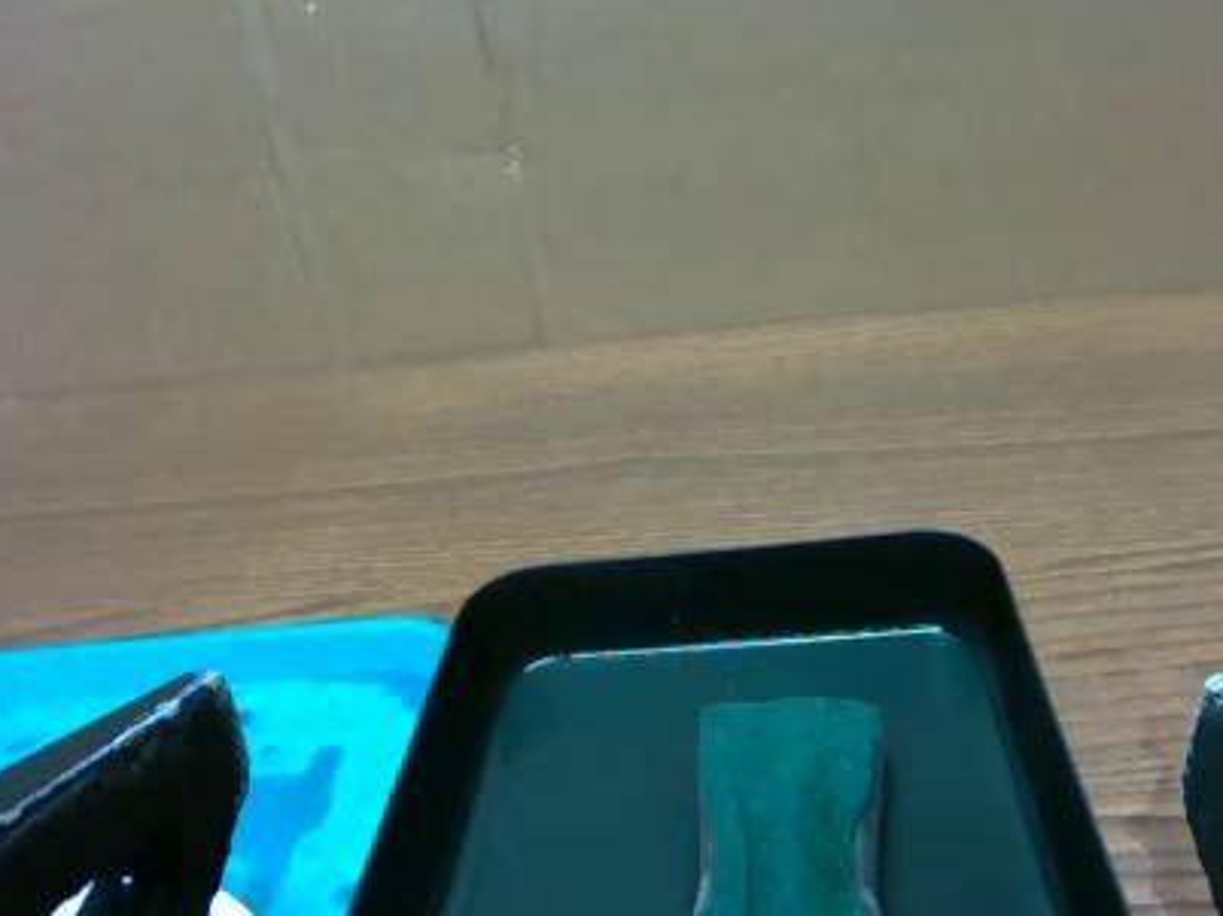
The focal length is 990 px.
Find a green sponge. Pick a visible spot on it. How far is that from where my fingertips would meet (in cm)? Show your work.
Where the fingertips would meet: at (707, 727), depth ≈ 9.5 cm
Green sponge: at (789, 753), depth ≈ 28.4 cm
Ahead = object depth - fingertip depth = 28.4 - 9.5 = 18.9 cm
Right of the fingertips ≈ 2.3 cm
Down from the fingertips ≈ 7.7 cm
Distance = sqrt(ahead^2 + right^2 + down^2) = sqrt(18.9^2 + 2.3^2 + 7.7^2) = 20.5 cm
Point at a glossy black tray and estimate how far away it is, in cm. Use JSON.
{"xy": [546, 795], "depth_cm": 31.1}
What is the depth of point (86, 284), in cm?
66.1
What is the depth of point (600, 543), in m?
0.45
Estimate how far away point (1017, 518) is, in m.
0.42
